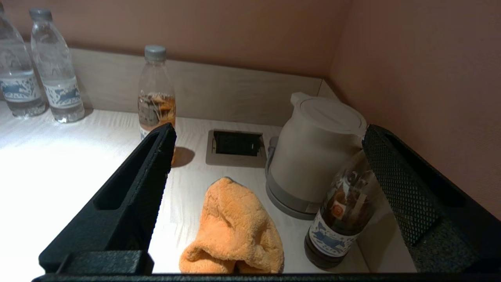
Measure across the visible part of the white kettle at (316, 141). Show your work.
Physical size ~ 21.3 cm
Edges: (284, 211), (336, 101)
Size in pixels = sqrt((336 - 284)**2 + (211 - 101)**2) = 122 px
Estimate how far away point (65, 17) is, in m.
0.529
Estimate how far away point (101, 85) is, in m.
0.602
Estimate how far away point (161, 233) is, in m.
0.391
